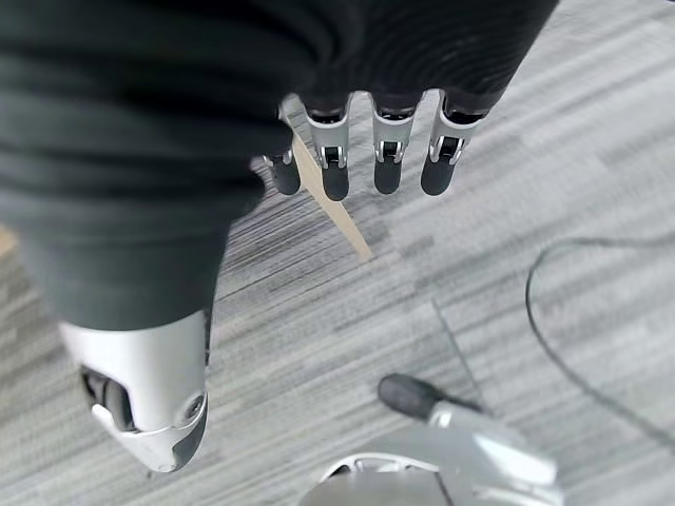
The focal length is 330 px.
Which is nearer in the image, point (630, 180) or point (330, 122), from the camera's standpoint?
point (330, 122)

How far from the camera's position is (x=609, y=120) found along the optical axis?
0.577 metres

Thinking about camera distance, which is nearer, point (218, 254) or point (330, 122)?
point (218, 254)

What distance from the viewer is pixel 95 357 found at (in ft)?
0.239

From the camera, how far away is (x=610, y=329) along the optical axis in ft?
1.752

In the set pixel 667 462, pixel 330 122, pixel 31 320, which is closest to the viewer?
pixel 330 122

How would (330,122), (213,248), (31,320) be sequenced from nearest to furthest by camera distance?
1. (213,248)
2. (330,122)
3. (31,320)

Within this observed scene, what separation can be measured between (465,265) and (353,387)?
29.4 cm

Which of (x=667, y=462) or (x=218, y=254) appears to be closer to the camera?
(x=218, y=254)

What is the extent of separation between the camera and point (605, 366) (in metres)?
0.528

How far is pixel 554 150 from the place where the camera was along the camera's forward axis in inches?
23.15

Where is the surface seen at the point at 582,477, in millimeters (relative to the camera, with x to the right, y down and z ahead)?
(405, 323, 514)

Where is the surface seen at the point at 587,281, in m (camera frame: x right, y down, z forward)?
(0.438, 0.021, 0.550)

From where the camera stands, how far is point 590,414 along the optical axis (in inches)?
20.61

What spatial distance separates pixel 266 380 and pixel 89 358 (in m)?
0.587

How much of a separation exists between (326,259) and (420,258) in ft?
0.567

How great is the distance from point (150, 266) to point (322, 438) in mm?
614

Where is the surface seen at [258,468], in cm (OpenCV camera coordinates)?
(-11.5, 36.5, 61.0)

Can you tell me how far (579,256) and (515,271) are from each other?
0.103 meters

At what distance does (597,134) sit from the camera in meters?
0.578

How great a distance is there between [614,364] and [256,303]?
61.0 centimetres

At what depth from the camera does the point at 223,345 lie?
652 mm

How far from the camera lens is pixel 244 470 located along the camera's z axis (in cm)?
61.5
